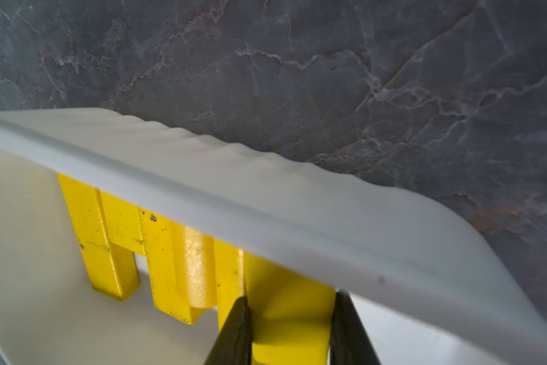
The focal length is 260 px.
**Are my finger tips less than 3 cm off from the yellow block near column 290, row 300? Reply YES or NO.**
YES

